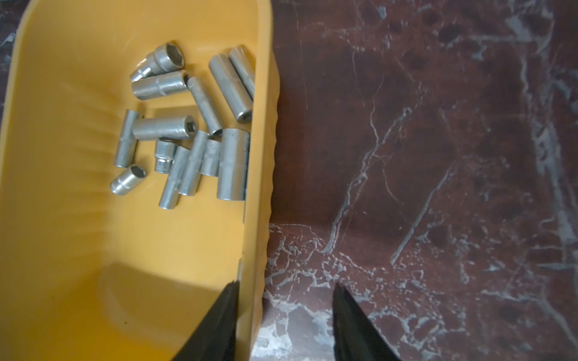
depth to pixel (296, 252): 5.7 in
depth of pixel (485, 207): 4.8 in
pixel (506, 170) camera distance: 4.8 in
